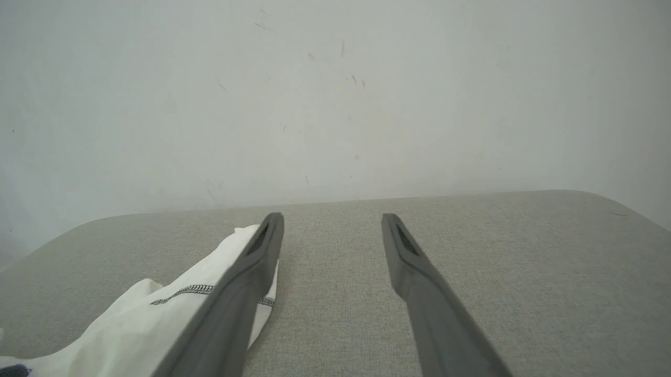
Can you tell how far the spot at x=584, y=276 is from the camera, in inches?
10.5 inches
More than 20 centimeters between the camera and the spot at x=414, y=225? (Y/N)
Y
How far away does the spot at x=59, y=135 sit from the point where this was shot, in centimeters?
64.4 centimeters
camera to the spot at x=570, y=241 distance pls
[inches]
12.6 inches
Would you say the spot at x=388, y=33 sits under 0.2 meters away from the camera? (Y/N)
N
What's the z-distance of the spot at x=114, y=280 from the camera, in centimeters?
32.9 centimeters
